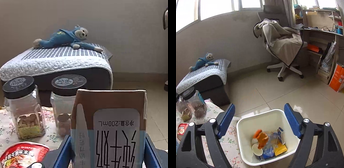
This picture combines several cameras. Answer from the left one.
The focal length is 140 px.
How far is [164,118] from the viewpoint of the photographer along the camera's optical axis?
2.749ft

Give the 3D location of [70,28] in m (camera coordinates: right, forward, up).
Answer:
(-0.126, 1.138, 0.457)

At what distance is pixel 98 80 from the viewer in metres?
0.654

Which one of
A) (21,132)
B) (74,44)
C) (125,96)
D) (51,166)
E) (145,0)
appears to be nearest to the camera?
(51,166)

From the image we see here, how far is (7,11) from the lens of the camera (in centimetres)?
102.2

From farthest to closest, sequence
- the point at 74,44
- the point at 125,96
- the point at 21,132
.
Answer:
1. the point at 74,44
2. the point at 21,132
3. the point at 125,96

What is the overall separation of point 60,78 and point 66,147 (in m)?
0.315

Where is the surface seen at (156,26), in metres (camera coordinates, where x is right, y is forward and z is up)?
(0.628, 1.130, 0.549)

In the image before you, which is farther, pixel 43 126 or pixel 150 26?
pixel 150 26

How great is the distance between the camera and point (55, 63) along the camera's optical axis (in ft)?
2.130

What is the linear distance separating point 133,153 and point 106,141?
0.020 metres

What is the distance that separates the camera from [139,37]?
1.182 metres

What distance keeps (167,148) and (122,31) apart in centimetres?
97.1

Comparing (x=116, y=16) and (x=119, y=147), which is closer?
(x=119, y=147)

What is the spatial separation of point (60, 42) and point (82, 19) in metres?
0.350

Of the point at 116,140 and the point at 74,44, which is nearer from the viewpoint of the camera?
the point at 116,140

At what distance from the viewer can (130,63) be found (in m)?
1.291

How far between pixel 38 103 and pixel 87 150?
0.336m

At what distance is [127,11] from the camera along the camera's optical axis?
1.084m

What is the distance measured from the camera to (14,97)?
0.331m

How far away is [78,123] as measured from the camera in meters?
0.097

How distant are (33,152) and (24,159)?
3.1 centimetres

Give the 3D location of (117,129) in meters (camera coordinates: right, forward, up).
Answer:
(0.022, 0.091, -0.030)
